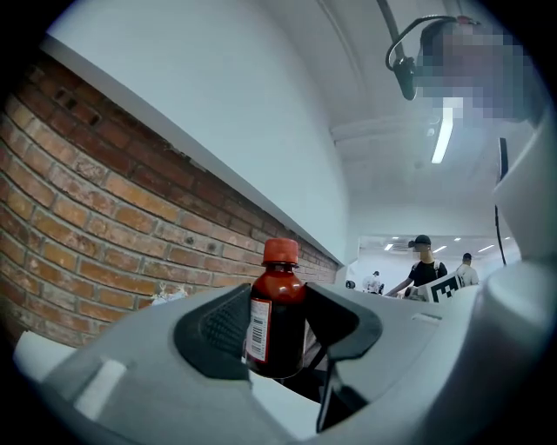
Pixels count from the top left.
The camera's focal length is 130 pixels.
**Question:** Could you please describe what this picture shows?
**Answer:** A gripper holds a small brown bottle with a reddish cap in a white room with a brick wall on the left and several people in the background.

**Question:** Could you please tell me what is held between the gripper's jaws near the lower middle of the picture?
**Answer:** It is a small brown bottle with a reddish cap.

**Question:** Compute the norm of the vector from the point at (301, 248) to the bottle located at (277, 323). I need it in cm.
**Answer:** around 96.0 centimetres

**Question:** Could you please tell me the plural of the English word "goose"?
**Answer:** Geese

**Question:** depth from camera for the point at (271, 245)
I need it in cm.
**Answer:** around 11.3 centimetres

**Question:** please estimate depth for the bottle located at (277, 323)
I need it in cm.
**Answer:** around 9.3 centimetres

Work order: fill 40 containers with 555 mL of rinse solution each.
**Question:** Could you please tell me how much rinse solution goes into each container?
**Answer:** 555 mL

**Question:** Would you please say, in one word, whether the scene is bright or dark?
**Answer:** Bright

